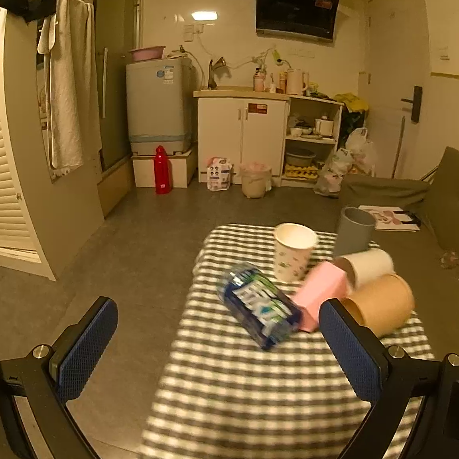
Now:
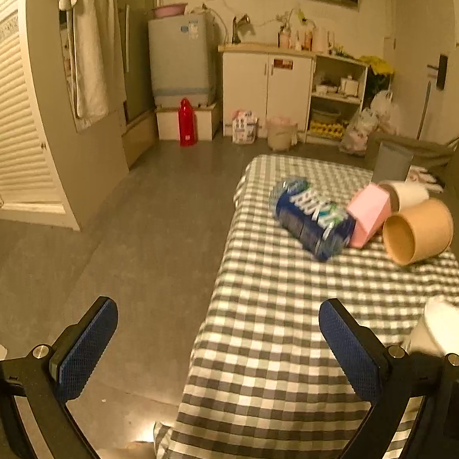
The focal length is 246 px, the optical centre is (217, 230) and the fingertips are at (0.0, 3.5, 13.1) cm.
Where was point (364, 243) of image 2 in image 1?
[314, 327]
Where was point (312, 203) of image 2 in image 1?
[256, 297]
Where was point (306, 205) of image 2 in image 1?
[249, 300]
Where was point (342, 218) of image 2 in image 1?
[284, 315]
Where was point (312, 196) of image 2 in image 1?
[257, 288]
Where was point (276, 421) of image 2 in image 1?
out of view
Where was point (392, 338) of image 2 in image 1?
[334, 421]
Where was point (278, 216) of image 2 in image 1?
[226, 303]
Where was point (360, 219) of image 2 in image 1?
[308, 308]
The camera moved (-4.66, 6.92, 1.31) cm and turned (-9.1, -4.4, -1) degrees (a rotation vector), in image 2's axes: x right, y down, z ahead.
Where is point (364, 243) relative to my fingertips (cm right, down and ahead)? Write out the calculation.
Same point in image 1: (314, 327)
Lens distortion: too large to triangulate
Estimated depth ≈ 29.1 cm
Right of the camera ≈ 20.0 cm
Down from the camera ≈ 1.8 cm
Offset = (right, down, depth) - fingertips = (20.0, 1.8, 29.1) - (0.0, 3.5, 13.1) = (20.0, -1.7, 16.0) cm
If I closed now, would that point be between the fingertips? no
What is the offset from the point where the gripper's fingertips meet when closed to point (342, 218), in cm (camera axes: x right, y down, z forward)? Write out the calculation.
Same point in image 1: (284, 315)
Lens distortion: too large to triangulate
Estimated depth ≈ 25.0 cm
Right of the camera ≈ 14.0 cm
Down from the camera ≈ -1.3 cm
Offset = (right, down, depth) - fingertips = (14.0, -1.3, 25.0) - (0.0, 3.5, 13.1) = (14.0, -4.8, 11.9) cm
If I closed now, would that point be between the fingertips? no
